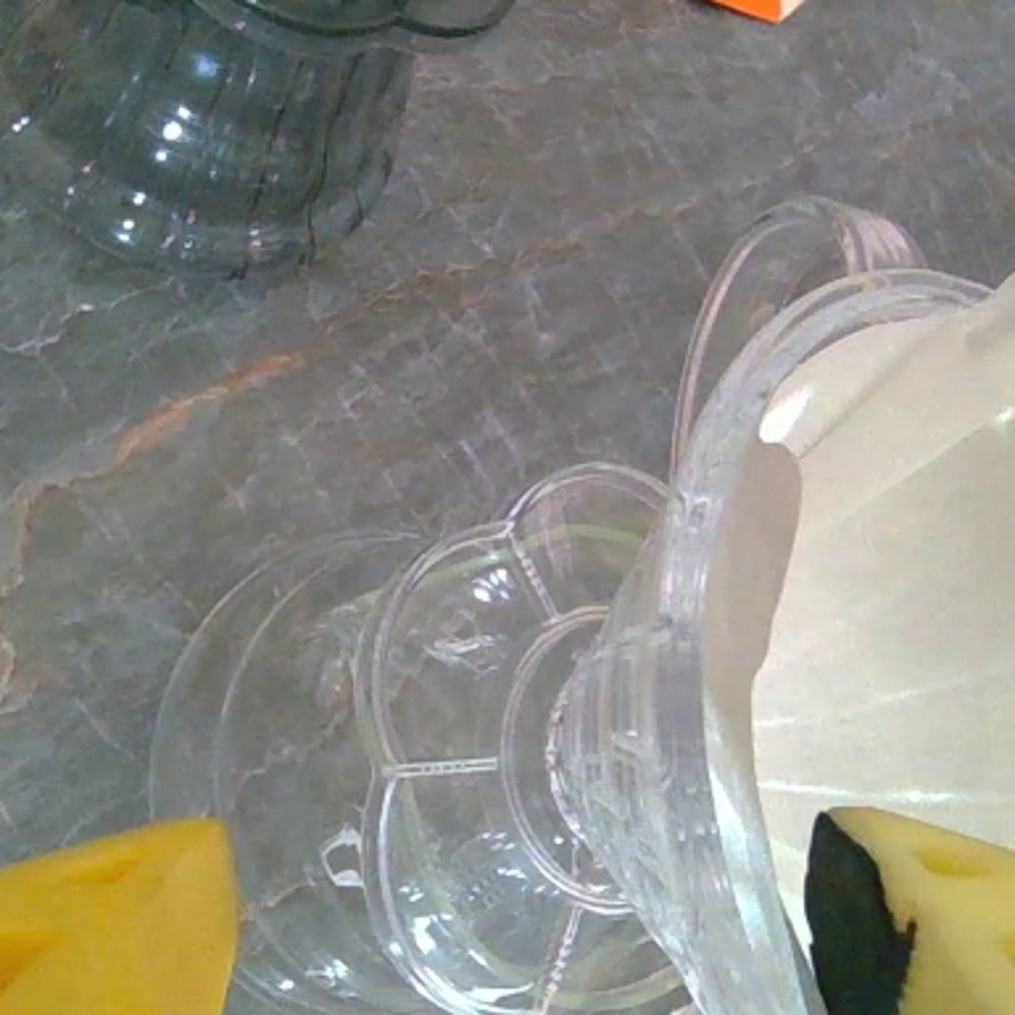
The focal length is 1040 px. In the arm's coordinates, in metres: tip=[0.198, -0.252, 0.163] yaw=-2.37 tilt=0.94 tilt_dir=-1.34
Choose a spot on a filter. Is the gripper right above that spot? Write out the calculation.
Filter: pixel (916, 612)
Where the gripper would land: (100, 842)
Gap right in the image ≈ 0.075 m
Gap up in the image ≈ 0.032 m
Image right, in the arm's axes = (cos(yaw), sin(yaw)) = (cos(-2.37), sin(-2.37)) = (-0.717, -0.697)
Image up, in the arm's axes = (-sin(yaw), cos(yaw)) = (0.697, -0.717)
Move = gap right * image right + gap up * image up = 0.075 * (-0.717, -0.697) + 0.032 * (0.697, -0.717) = (-0.031, -0.075) m
Goal = tip + move = (0.198, -0.252) + (-0.031, -0.075) = (0.167, -0.327) m
Length of the move = sqrt((-0.031)^2 + (-0.075)^2) = 0.081 m
Lined up (within 0.02 m)? 0.081 >= 0.02, so no
